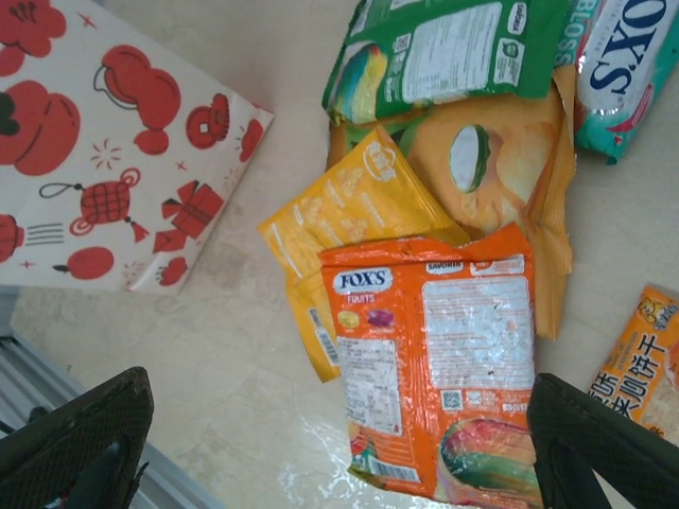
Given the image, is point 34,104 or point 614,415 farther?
point 34,104

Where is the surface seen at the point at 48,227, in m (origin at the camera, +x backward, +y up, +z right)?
(-0.288, 0.017, -0.201)

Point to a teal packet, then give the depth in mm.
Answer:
[626, 64], 224 mm

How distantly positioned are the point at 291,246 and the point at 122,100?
0.497ft

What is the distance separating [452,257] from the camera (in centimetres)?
24.6

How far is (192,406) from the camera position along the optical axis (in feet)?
1.302

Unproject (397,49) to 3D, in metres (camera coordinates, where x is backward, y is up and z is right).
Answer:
(-0.290, 0.142, 0.042)

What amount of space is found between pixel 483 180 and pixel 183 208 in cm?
24.9

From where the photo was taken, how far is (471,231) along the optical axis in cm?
25.3

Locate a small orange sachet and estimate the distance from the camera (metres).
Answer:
[642,361], 0.216 metres

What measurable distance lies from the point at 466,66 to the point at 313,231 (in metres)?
0.141

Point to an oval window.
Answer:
[465, 159]

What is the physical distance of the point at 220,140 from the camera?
0.357m

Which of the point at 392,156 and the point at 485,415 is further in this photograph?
the point at 392,156

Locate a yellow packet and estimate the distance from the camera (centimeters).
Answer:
(350, 212), 27.2 centimeters

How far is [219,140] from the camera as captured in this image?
356 millimetres

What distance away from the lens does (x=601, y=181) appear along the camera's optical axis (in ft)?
0.814

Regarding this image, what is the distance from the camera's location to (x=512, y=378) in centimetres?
22.6

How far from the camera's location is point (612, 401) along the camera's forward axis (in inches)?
8.63

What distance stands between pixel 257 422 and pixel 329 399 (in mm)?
77

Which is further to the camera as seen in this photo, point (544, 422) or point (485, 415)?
point (485, 415)

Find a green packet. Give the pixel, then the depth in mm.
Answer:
[445, 52], 260 mm
